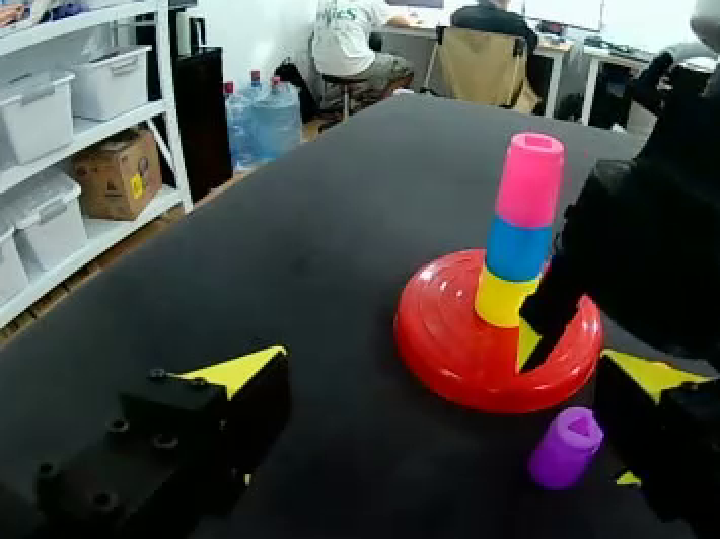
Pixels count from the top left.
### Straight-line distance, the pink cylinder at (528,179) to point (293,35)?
2.74 meters.

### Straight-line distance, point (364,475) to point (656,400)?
0.22 meters.

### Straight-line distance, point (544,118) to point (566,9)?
2.33 meters.

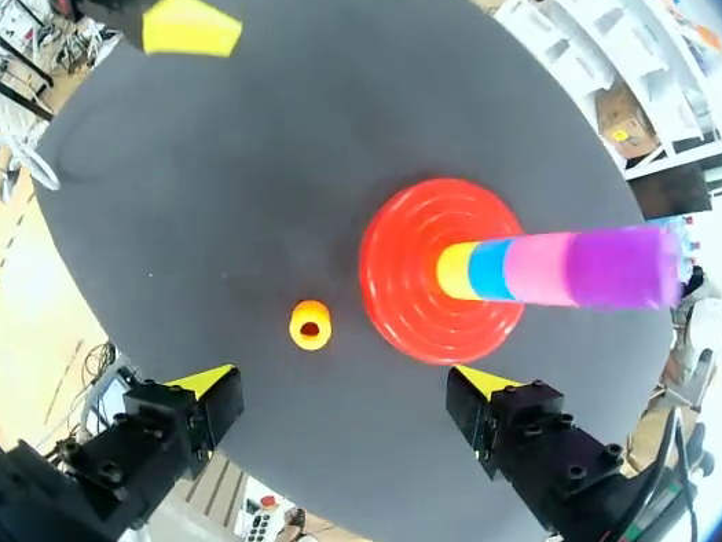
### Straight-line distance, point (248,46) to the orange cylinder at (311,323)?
0.31 meters.

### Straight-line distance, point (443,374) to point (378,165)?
0.21 meters.

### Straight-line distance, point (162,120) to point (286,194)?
0.17 meters.

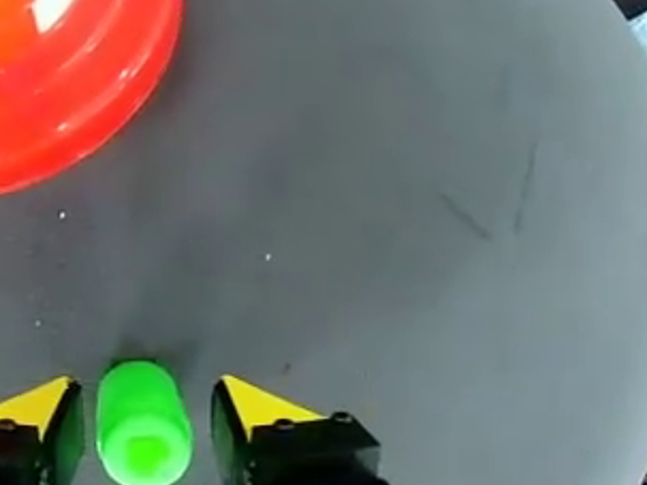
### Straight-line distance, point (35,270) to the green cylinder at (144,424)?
0.07 meters.

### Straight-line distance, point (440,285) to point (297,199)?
0.08 meters.

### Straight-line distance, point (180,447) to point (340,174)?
0.12 meters.

